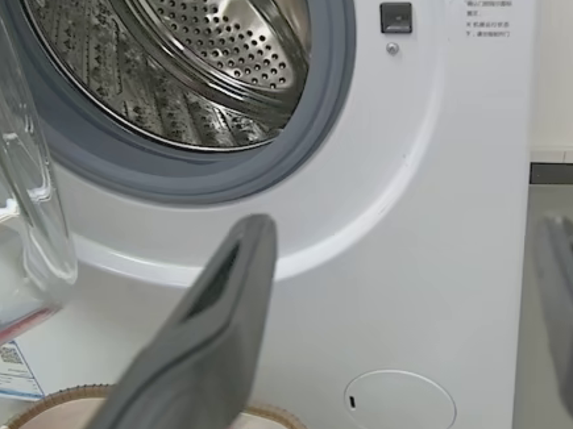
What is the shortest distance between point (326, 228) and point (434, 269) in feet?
0.331

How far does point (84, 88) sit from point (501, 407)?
51.8 centimetres

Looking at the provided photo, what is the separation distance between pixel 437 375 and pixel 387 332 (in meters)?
0.071

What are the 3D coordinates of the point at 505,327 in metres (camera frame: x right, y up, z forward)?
(0.190, -0.099, 0.551)

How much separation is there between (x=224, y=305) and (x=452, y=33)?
0.376m

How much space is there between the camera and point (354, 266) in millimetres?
566

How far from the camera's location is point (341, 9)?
0.461 metres

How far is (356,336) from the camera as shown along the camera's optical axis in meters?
0.616

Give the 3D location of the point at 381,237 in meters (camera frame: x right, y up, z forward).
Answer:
(0.079, -0.019, 0.540)

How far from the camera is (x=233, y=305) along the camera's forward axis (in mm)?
96

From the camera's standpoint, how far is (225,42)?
0.927 meters

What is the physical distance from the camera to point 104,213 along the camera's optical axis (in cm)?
64.2

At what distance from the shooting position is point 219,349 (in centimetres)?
9.0

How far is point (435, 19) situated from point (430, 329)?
11.16 inches

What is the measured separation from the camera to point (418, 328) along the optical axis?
58.8 cm

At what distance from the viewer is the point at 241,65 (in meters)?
0.942

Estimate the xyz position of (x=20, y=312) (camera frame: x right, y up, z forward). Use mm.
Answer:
(-132, -49, 353)
